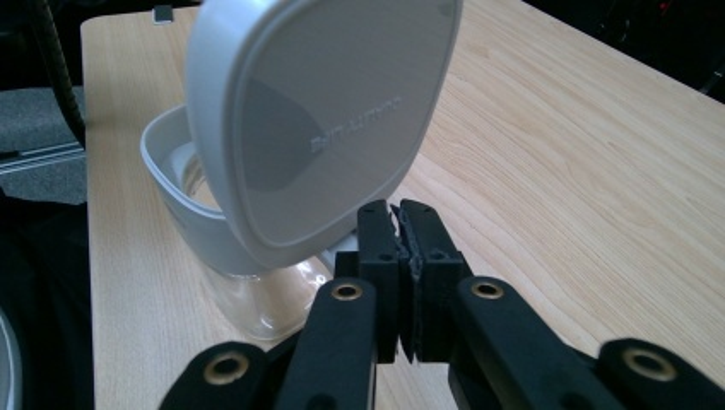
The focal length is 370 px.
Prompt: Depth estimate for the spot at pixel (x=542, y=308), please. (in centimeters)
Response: 22.0 cm

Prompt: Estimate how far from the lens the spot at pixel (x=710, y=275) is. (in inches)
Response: 9.5 in

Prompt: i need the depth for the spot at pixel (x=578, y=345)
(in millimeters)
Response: 206 mm

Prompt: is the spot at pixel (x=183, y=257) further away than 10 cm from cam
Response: yes

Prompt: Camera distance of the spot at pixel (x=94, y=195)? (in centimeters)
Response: 26.0 cm

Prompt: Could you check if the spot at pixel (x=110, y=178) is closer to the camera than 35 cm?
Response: yes

